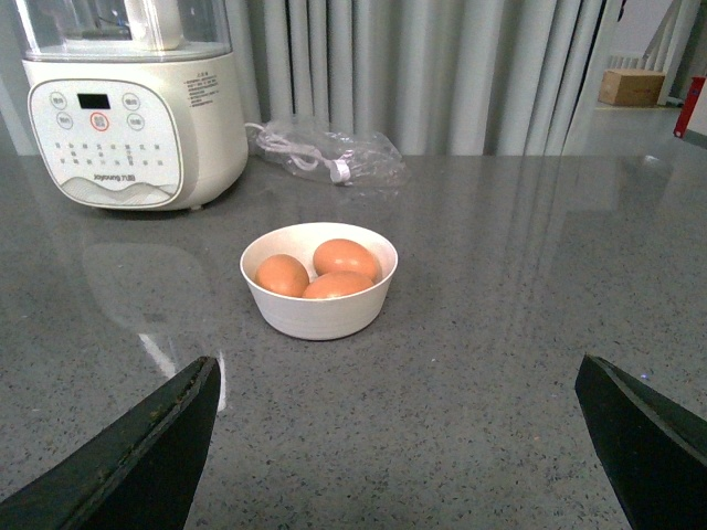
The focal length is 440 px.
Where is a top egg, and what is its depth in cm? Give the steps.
Position in the image: (337, 254)
Opposite edges: (314, 254), (376, 263)
Apparent span = √((376 − 314)² + (263 − 254)²) = 63 px
Physical span ≈ 5.2 cm
Depth = focal length × physical span ÷ apparent span = 440 × 5.2 ÷ 63 = 36.3 cm
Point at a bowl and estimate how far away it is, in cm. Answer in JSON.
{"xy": [327, 319], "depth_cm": 29.9}
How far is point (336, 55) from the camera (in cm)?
64.8
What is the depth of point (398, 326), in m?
0.337
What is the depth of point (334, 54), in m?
0.648
